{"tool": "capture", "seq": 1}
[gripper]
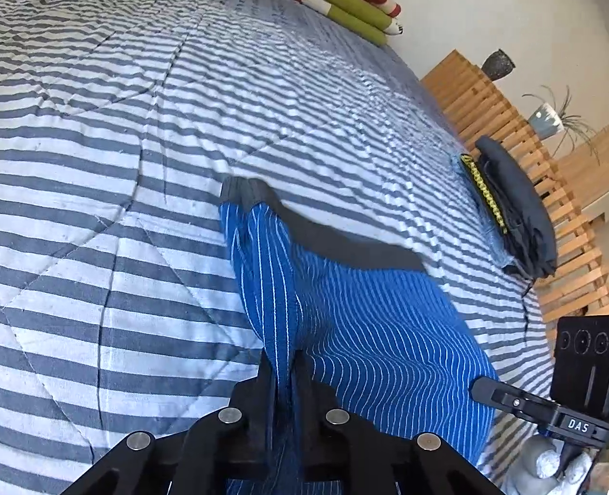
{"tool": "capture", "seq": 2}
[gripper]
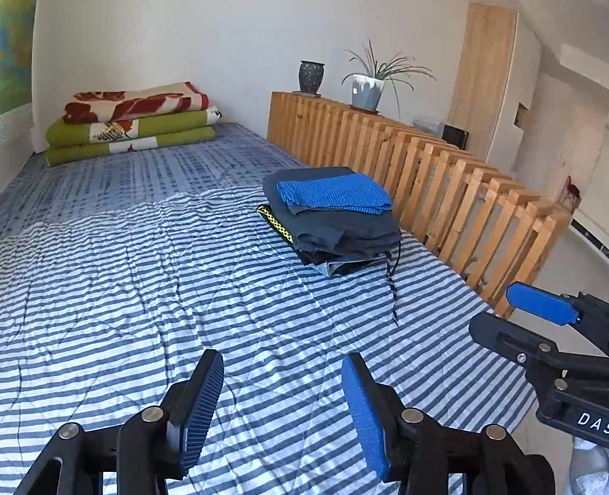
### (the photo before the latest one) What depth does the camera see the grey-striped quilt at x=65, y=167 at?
It's roughly 5.8 inches from the lens.

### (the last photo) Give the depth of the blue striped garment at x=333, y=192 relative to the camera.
It's roughly 23.7 inches from the lens.

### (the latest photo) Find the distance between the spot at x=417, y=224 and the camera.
I'd say 32.1 inches.

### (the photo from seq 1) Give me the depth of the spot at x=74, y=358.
That's 4.3 inches.

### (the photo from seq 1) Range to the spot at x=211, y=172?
It's 8.4 inches away.

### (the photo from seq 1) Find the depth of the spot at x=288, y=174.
10.3 inches.

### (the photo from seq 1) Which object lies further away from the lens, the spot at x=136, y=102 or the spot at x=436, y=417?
It's the spot at x=136, y=102.

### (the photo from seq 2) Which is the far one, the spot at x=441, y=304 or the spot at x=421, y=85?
The spot at x=421, y=85 lies farther out.

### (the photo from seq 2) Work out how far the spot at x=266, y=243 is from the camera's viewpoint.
About 26.6 inches from the camera.

